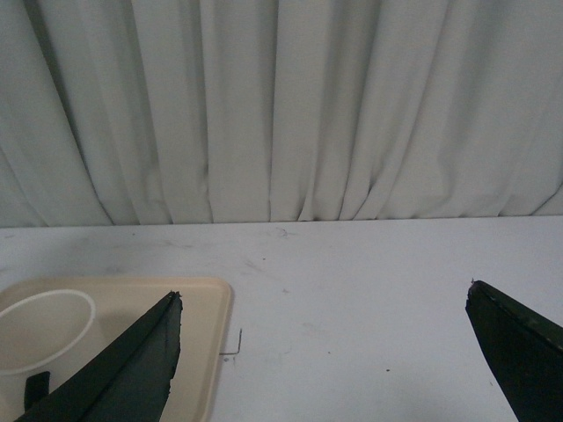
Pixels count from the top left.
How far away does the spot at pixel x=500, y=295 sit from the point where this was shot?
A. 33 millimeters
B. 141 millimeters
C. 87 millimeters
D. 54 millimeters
C.
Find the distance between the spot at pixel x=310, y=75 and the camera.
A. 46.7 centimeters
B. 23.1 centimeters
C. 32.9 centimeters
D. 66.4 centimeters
A.
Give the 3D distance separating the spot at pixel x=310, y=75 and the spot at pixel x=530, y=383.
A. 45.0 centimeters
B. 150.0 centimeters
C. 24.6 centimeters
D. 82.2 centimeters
A.
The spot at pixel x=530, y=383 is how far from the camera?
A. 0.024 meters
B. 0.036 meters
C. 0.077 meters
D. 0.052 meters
C.
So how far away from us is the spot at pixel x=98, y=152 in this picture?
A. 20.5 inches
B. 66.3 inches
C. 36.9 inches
A.
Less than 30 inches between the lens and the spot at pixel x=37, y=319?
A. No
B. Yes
B.
